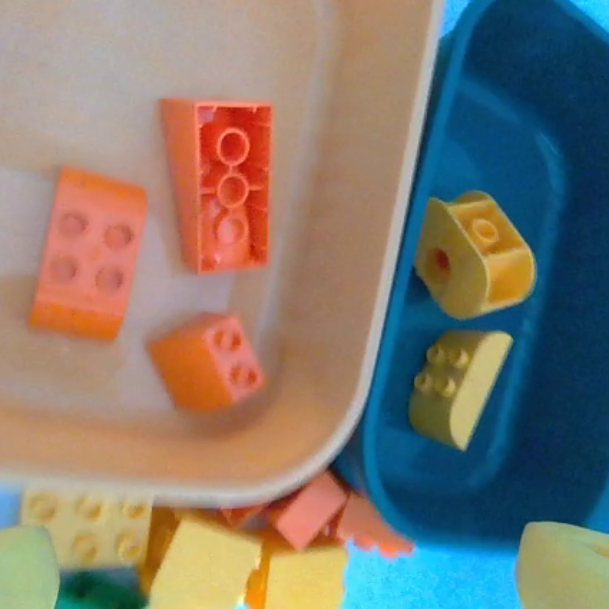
### If you scanned the image starting at its right edge, which would you reach last, the orange brick near (208, 364) or the orange lego near (99, 211)?
The orange lego.

### If the image were displayed upside down on a monitor, which of the yellow lego near (453, 389) or the orange lego near (99, 211) would a viewer see further down the screen?
The orange lego.

### Which edge of the photo, left or right, is the orange lego near (99, 211) nearer to?
Left.

### Suppose a straight sweep across the picture passes the yellow lego near (453, 389) and then the orange brick near (208, 364). Does it end on the right or left side?
Left.

